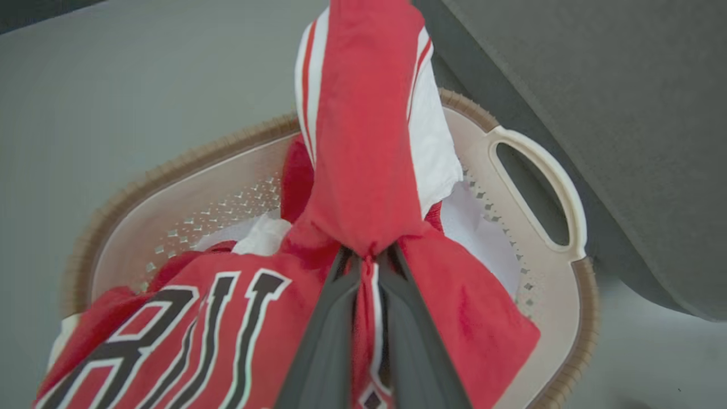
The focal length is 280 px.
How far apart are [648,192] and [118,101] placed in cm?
56.5

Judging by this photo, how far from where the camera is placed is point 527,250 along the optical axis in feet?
0.73

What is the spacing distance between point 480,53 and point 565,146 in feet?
0.43

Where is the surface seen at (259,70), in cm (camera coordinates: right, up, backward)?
(-14.6, 20.3, -38.3)

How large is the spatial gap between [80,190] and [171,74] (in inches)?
7.03

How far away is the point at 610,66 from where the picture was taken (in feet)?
0.69

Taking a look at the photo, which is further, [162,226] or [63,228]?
[63,228]

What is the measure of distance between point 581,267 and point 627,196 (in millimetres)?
122

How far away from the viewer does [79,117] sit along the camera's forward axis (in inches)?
12.22

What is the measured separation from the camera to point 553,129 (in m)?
0.27

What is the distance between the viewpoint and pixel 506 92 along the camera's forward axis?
29.0 centimetres

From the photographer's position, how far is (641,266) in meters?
0.27

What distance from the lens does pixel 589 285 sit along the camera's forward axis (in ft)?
0.58

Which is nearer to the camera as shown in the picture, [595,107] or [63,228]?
[595,107]

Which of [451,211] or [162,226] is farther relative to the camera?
[451,211]

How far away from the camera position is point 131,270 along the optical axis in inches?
7.08

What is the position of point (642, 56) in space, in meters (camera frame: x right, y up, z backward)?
(0.204, 0.117, -0.192)

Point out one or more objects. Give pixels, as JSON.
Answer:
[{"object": "basket", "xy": [546, 170]}, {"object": "red clothing", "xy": [364, 142]}, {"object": "jersey", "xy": [170, 318]}]
